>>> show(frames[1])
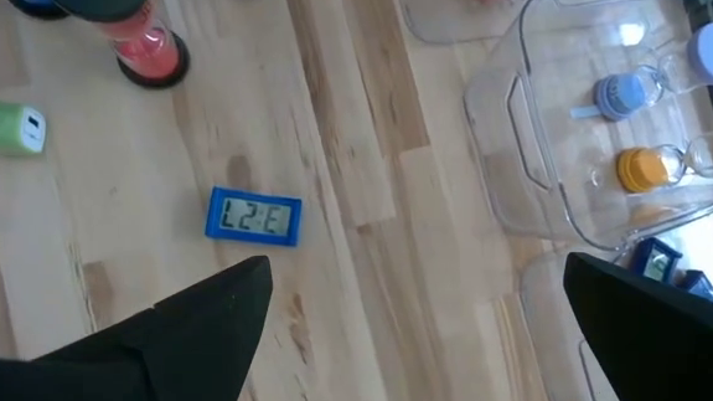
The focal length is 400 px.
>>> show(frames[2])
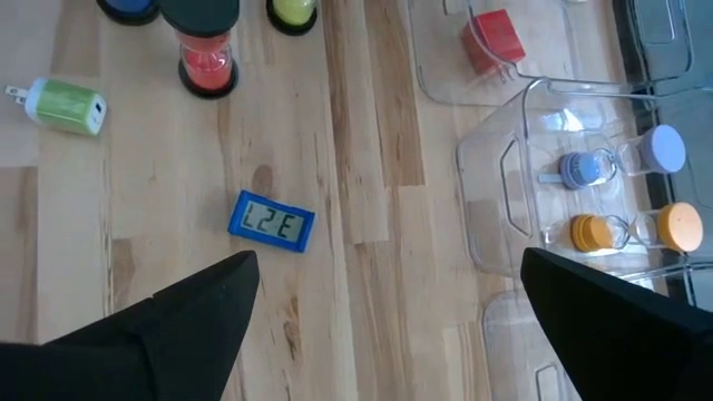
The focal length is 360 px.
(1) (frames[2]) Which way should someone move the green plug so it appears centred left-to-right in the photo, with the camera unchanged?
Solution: right
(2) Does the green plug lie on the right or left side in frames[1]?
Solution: left
